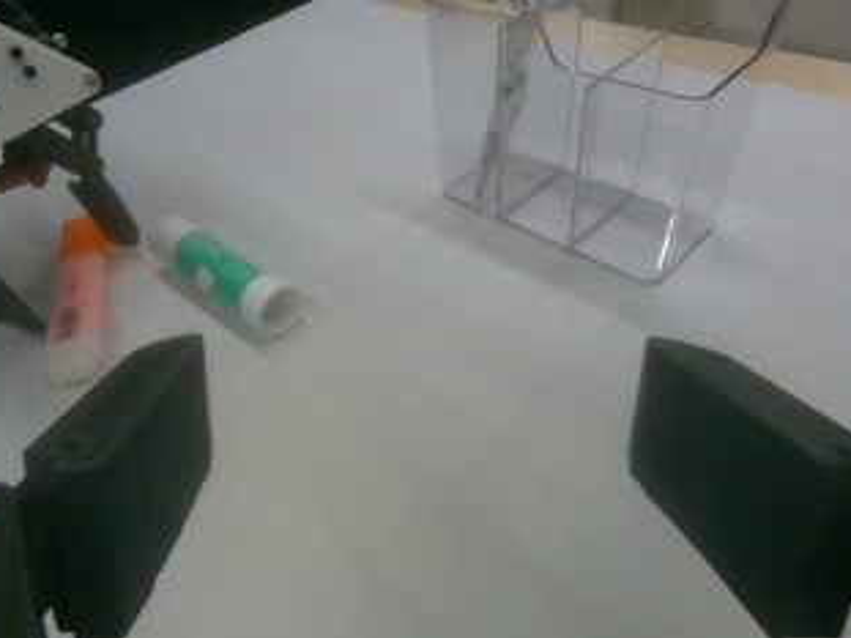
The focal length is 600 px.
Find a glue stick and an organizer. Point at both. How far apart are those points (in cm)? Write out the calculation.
Glue stick: at (228, 277), depth ≈ 26.9 cm
Organizer: at (597, 91), depth ≈ 22.1 cm
Difference in the image plane ≈ 16.3 cm
Depth difference = 26.9 - 22.1 = 4.8 cm
Distance = √(difference in the image plane² + depth difference²) = √(16.3² + 4.8²) = 17.0 cm
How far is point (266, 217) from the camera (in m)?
0.340
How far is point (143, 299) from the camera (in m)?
0.303
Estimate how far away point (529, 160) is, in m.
0.267
